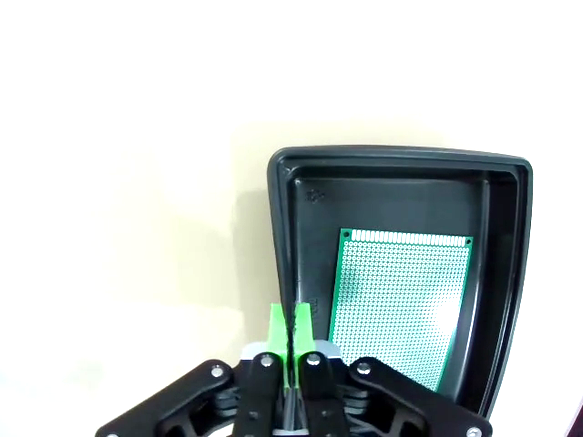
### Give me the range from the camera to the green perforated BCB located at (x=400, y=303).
17.5 cm.

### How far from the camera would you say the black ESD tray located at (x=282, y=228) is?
12.6 cm.

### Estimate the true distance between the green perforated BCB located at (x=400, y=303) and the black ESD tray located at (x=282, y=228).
9.2 cm.

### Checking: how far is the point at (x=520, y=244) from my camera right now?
14.6 cm.

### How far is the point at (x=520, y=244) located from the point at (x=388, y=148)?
9.5 cm.

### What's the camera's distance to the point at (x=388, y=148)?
12.8 cm.

